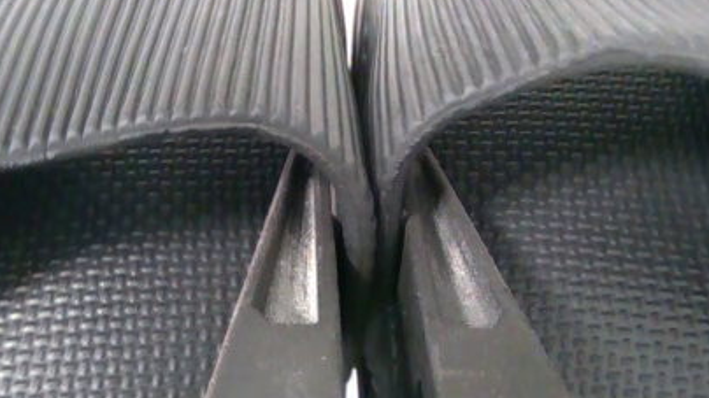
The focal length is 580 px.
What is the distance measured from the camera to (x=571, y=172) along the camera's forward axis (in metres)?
0.13

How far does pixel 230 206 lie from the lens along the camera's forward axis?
0.12 meters

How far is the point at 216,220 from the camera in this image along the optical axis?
114 mm

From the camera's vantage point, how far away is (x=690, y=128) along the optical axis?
134 mm

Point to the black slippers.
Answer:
(339, 74)

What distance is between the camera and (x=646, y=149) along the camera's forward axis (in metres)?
0.14

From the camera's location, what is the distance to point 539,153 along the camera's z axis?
0.13 meters

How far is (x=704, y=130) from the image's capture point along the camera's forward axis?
0.435ft
